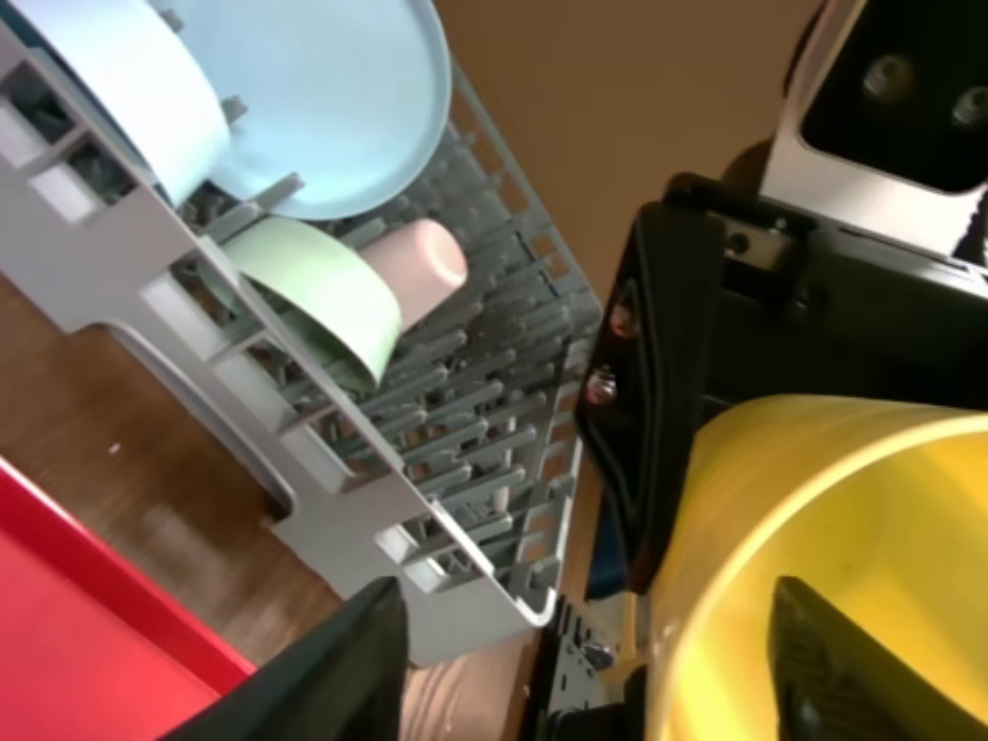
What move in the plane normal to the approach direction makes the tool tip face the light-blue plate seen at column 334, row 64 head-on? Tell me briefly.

Slide 6.7 inches left and 2.4 inches up.

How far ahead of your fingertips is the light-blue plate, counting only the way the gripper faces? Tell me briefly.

Still 16.0 inches.

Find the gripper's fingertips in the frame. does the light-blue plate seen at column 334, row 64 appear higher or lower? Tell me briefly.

In the frame, the light-blue plate seen at column 334, row 64 appears higher than the gripper's fingertips.

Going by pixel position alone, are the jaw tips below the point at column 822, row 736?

No.

